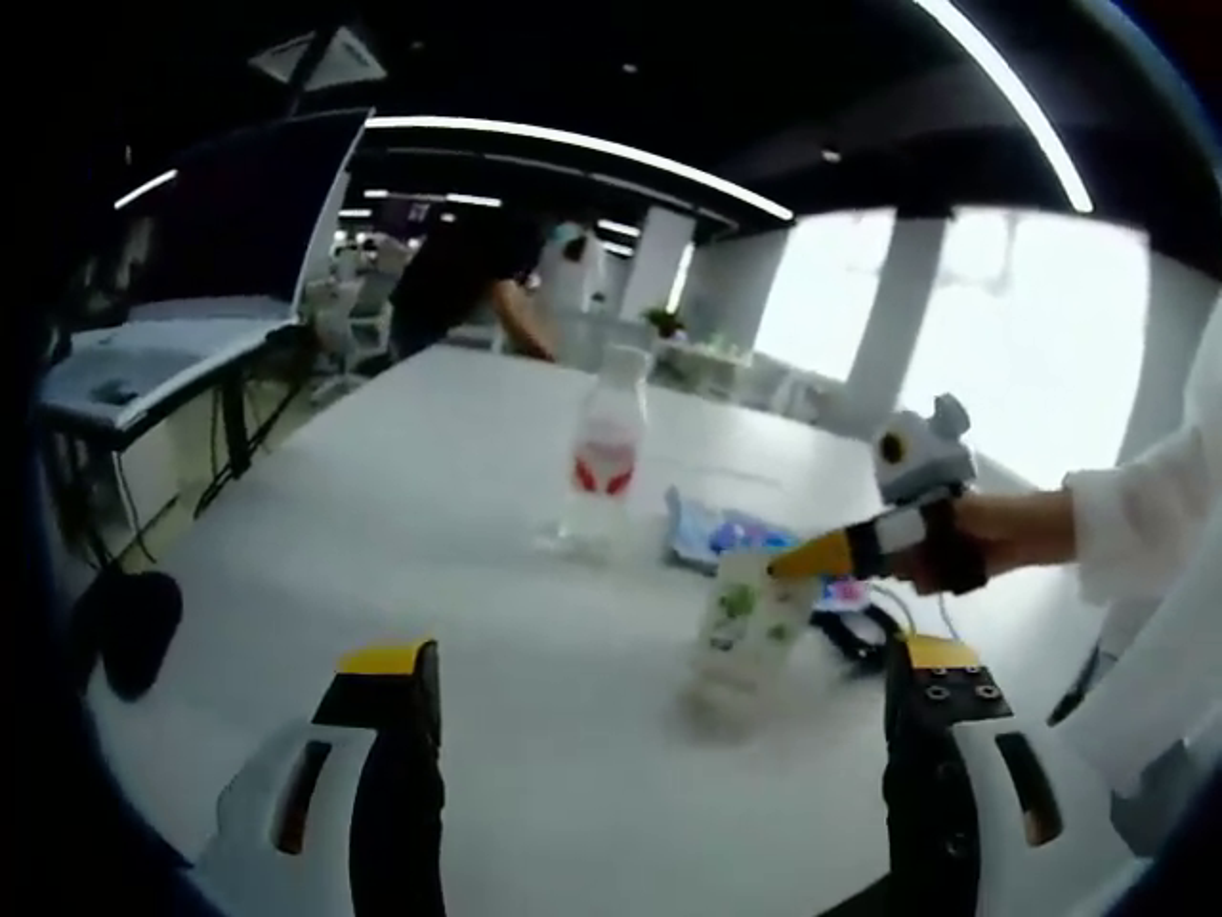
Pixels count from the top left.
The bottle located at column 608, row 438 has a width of 4.9 cm.
